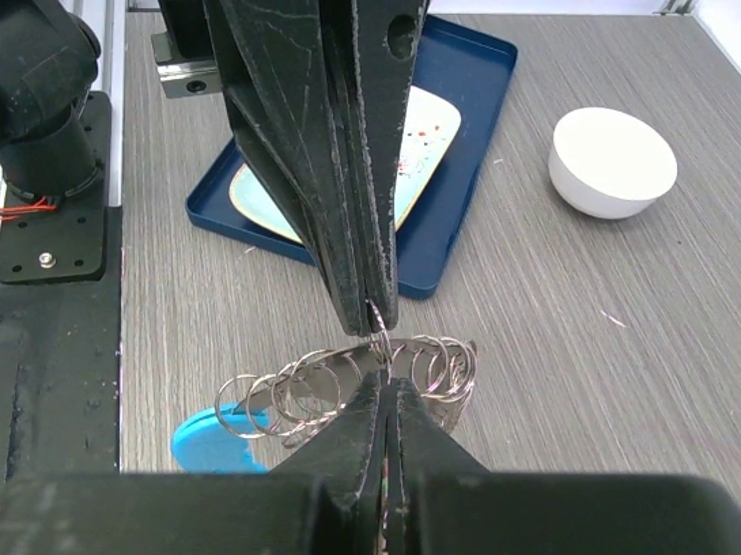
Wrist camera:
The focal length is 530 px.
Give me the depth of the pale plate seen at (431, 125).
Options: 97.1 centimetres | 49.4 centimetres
49.4 centimetres
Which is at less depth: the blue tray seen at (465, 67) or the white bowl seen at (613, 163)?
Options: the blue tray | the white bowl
the white bowl
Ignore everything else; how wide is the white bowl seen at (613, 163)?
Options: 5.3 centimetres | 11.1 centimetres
11.1 centimetres
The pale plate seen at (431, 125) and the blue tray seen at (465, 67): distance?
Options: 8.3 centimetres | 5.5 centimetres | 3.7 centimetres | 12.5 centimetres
12.5 centimetres
